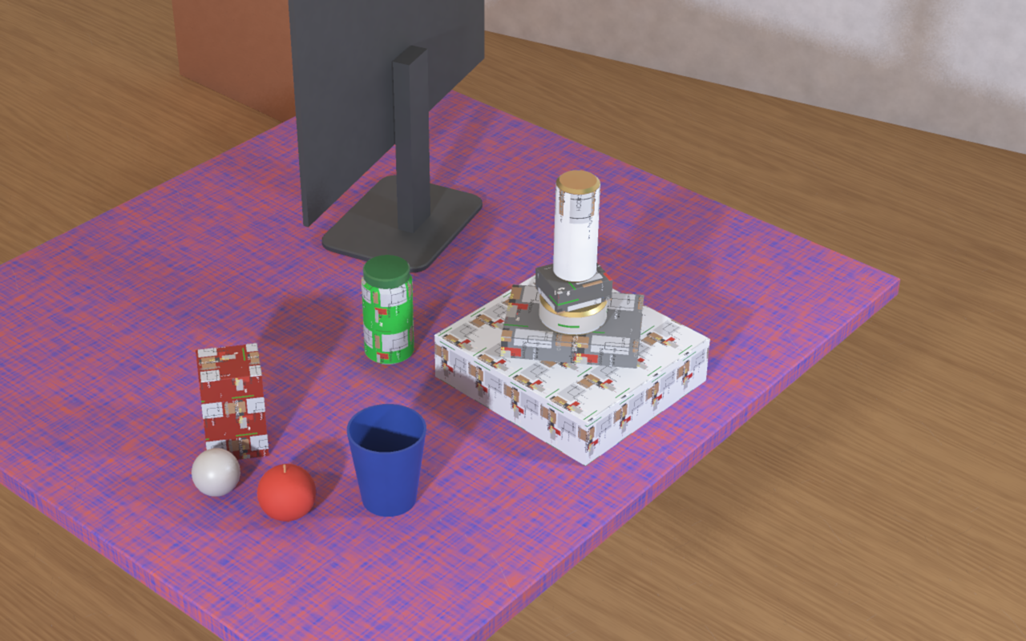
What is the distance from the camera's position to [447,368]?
2.255m

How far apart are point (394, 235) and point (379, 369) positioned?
30.8 centimetres

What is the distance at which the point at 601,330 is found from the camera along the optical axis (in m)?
2.200

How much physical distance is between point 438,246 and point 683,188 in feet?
1.340

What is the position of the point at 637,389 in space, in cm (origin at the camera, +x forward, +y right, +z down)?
(215.7, 15.3, 8.4)

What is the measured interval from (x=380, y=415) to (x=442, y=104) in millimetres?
938

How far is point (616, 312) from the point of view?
223.3 centimetres

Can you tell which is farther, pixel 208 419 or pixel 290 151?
pixel 290 151

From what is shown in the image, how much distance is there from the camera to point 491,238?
2553 mm

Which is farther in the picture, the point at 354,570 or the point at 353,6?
the point at 353,6

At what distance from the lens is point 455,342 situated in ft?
7.313

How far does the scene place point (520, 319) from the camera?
7.276 feet

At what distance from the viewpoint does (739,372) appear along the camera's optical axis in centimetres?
229.9

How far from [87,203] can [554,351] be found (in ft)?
7.087

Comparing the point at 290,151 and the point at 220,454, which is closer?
the point at 220,454

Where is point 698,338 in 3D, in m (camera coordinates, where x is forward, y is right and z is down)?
(2.242, 0.236, 0.023)

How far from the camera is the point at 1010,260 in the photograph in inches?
153.97

